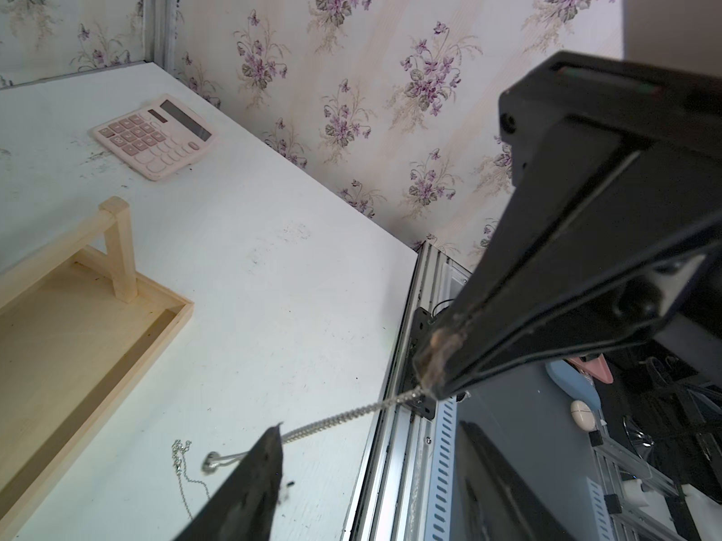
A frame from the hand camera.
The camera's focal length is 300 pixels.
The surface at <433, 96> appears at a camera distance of 593 mm.
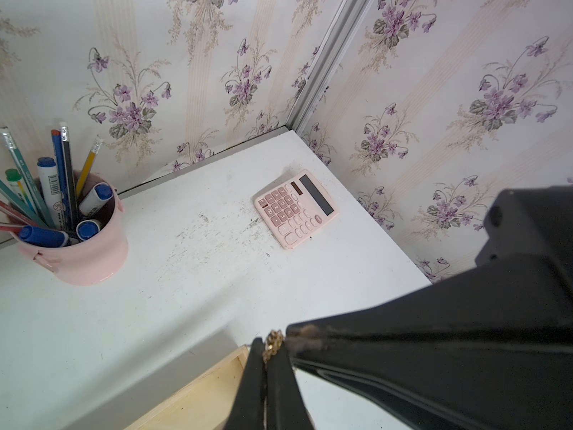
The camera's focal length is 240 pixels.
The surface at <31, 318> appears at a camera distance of 268 mm.
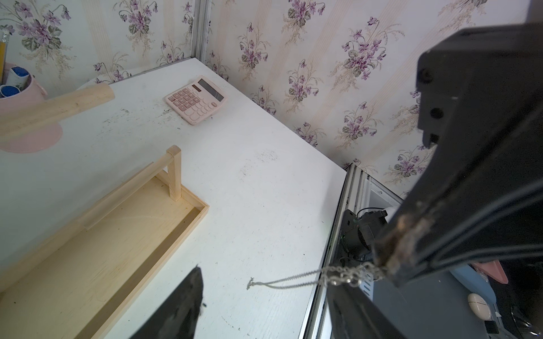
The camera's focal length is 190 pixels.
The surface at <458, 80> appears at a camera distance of 88 mm.
